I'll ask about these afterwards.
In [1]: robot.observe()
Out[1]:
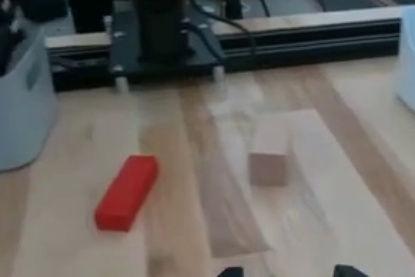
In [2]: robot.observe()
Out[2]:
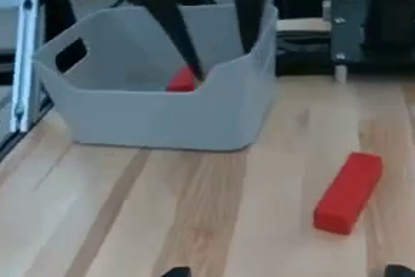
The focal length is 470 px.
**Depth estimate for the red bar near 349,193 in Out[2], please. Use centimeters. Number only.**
31.2

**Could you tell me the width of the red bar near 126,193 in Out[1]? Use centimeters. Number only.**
2.9

